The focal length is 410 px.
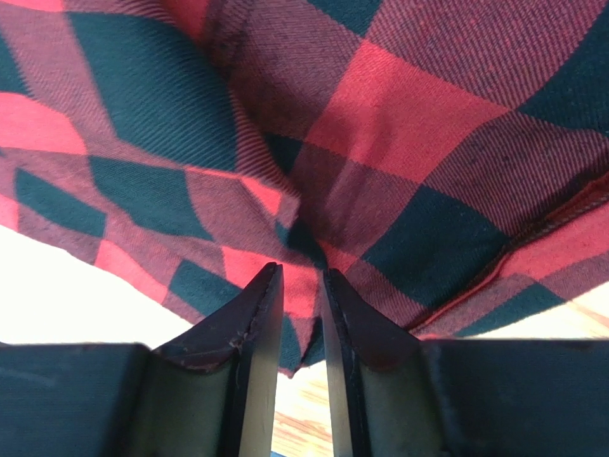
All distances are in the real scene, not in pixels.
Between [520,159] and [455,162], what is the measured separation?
1.7 centimetres

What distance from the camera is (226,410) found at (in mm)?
55

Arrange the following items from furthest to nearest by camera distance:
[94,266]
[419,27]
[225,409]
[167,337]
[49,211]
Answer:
[167,337] > [94,266] > [49,211] > [419,27] > [225,409]

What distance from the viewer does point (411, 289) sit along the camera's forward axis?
0.155 meters

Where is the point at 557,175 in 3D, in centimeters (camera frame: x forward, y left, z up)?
(11.5, -7.1, 1.5)

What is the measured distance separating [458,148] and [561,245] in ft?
0.135

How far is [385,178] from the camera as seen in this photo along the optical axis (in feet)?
0.423

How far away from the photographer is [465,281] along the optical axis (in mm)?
144

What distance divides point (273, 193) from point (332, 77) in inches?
1.32

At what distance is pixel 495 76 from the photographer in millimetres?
94

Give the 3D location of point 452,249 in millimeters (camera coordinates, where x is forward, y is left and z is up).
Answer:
(142, -51, -7)

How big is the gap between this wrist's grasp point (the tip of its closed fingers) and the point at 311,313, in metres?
0.028

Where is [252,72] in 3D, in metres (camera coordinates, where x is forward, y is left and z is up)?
(0.106, 0.014, 0.041)

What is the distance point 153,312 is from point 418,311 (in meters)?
0.150

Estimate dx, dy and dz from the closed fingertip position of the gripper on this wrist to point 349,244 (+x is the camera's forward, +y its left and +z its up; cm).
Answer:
(0.1, -1.8, 1.1)

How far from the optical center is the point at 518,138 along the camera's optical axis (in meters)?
0.110

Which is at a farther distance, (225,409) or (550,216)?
(550,216)

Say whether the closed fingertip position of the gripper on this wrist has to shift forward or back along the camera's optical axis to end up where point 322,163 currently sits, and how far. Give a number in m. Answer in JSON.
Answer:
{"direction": "back", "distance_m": 0.023}

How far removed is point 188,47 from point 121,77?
18 millimetres

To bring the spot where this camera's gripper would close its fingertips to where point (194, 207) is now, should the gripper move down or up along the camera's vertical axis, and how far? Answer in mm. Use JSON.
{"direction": "up", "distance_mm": 24}

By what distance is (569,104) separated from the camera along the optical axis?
0.317 ft

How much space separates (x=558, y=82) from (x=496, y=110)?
0.014 metres

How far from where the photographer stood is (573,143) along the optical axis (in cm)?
10.8

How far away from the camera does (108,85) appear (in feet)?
0.320

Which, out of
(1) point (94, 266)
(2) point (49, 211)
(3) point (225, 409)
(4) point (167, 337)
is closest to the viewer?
(3) point (225, 409)

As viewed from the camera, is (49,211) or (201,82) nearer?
(201,82)
